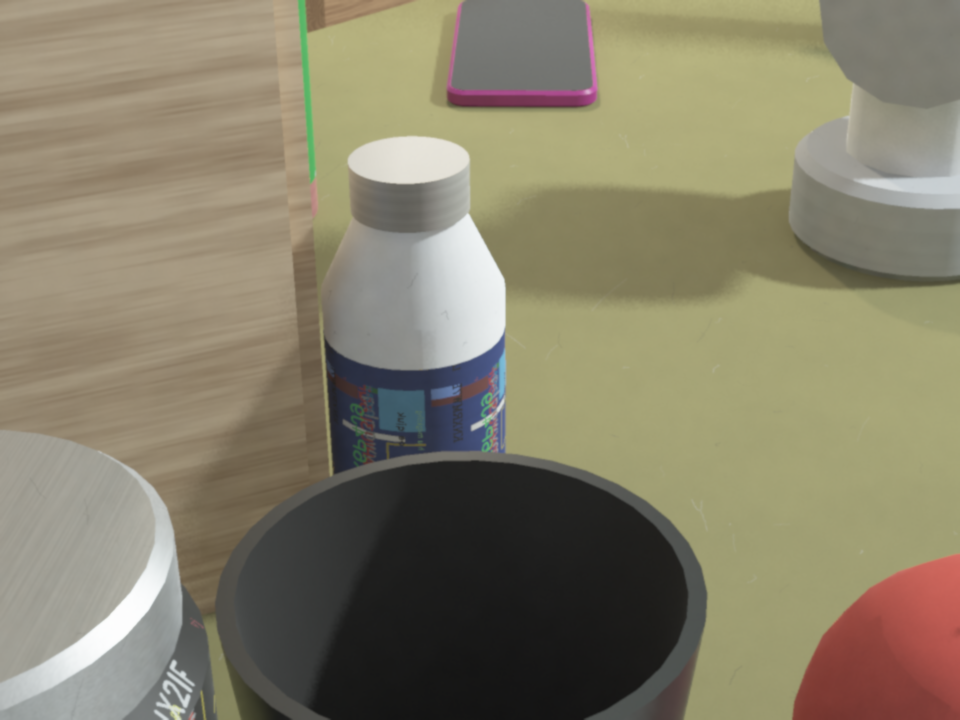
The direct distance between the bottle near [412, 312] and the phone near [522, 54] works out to 421mm.
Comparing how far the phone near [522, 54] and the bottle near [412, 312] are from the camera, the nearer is the bottle.
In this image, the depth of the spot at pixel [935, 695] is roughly 285mm.
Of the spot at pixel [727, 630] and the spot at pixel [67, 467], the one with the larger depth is the spot at pixel [727, 630].
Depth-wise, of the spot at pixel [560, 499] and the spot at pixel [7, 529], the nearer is the spot at pixel [7, 529].
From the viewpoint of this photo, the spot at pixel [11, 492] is 206mm away.
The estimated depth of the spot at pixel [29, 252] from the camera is 350mm.
